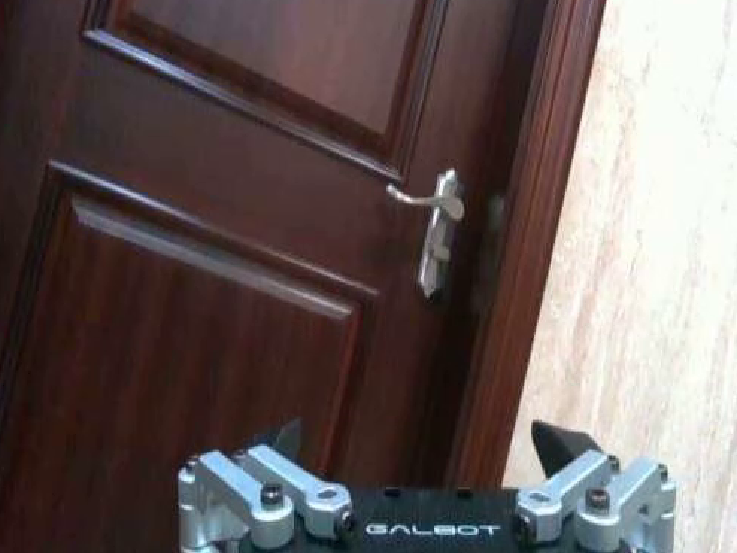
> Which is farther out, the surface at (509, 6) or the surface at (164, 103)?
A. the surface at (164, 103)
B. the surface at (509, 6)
B.
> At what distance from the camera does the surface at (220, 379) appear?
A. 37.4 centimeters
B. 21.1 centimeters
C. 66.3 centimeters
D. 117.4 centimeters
C.
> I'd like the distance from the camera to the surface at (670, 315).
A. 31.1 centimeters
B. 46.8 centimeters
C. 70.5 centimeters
C.
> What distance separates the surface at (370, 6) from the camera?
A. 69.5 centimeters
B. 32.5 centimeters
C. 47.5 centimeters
A.
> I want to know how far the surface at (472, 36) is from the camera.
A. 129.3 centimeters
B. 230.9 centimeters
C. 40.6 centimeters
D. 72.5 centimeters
D.
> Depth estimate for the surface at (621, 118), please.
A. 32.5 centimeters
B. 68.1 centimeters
B.
